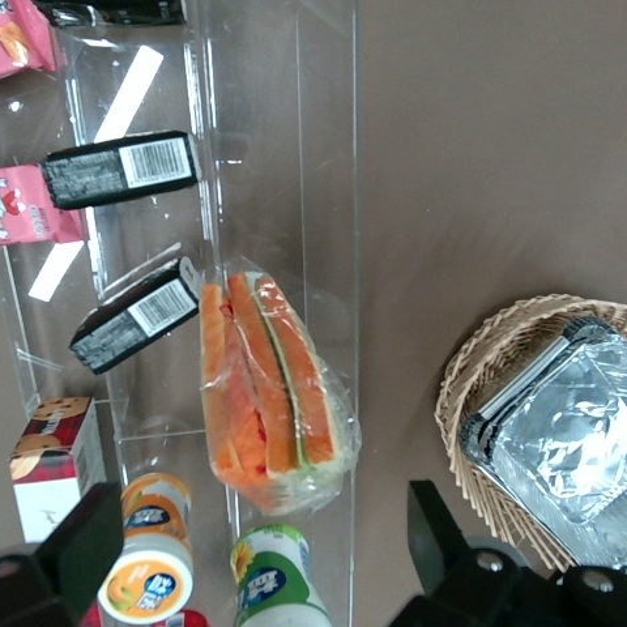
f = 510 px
I need to point straight at the small black packet at <116, 170>. How much left/right, how much up/down?
Answer:
left by 0.083 m; up by 0.112 m
The small black packet at <116, 170> is how far from the camera?
Answer:
around 0.251 m
